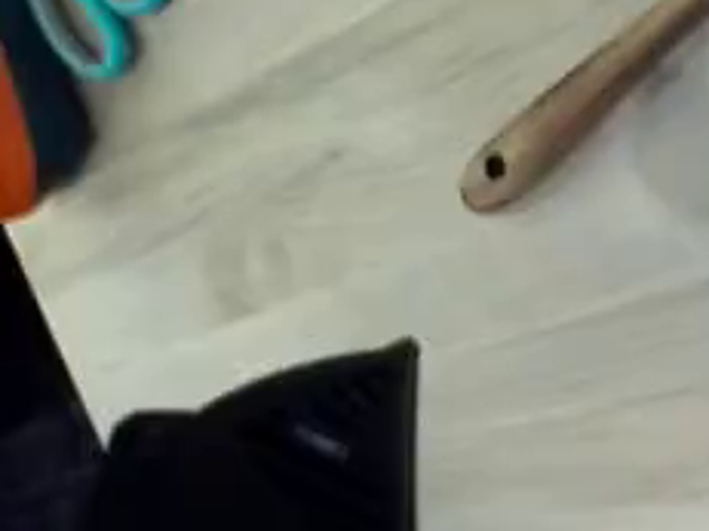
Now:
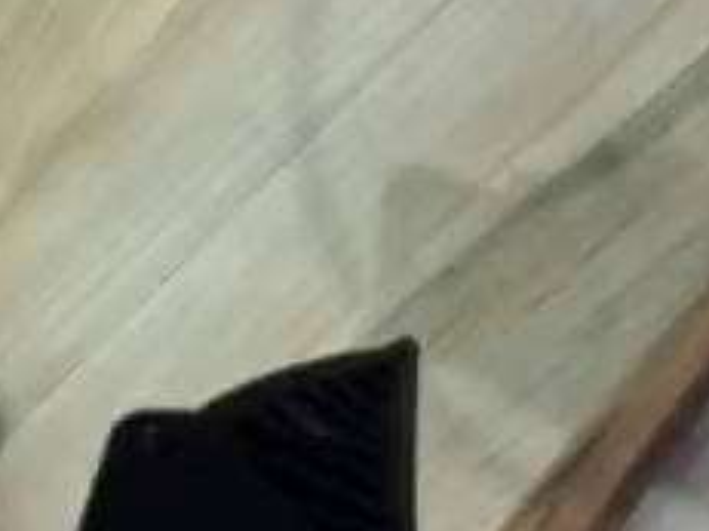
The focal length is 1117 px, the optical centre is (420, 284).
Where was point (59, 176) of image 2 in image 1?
out of view
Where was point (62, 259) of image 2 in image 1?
out of view
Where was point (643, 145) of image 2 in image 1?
out of view
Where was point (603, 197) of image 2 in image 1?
out of view
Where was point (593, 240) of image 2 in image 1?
out of view
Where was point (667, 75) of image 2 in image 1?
out of view
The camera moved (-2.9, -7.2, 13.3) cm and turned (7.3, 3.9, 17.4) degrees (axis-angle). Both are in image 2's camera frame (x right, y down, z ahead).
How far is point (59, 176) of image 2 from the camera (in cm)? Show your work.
Match in image 1: out of view, so can't triangulate
Depth ~ 30.9 cm
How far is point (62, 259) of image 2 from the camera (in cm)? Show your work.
Match in image 1: out of view, so can't triangulate
Depth ~ 31.7 cm
